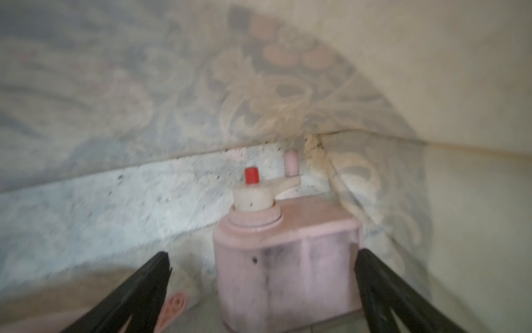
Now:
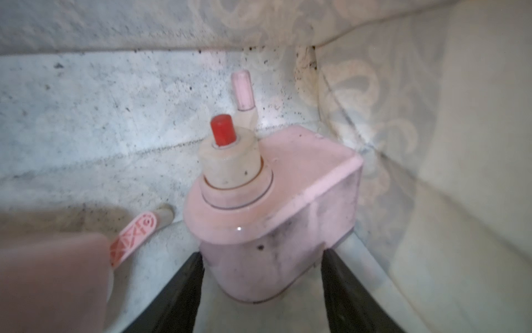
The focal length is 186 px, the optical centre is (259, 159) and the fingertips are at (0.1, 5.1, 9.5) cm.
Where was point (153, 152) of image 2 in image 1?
[185, 234]
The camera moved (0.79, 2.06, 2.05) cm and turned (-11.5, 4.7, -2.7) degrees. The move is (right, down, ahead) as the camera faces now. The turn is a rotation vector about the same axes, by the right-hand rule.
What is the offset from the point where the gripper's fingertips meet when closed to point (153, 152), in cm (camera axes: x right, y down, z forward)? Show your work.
Match in image 1: (185, 234)
Lens distortion: small, but non-square pixels can throw off triangulation
Estimated depth ≈ 12.8 cm
Right of the camera = (x - centre x) × depth / focal length = (153 - 259) × 12.8 / 186 = -7.3 cm
Down from the camera = (y - centre y) × depth / focal length = (152 - 159) × 12.8 / 186 = -0.5 cm
Offset = (right, down, depth) - fingertips = (-7.3, -0.5, 12.8) - (0.1, 5.1, 9.5) = (-7.4, -5.6, 3.3) cm
Between the fingers? no
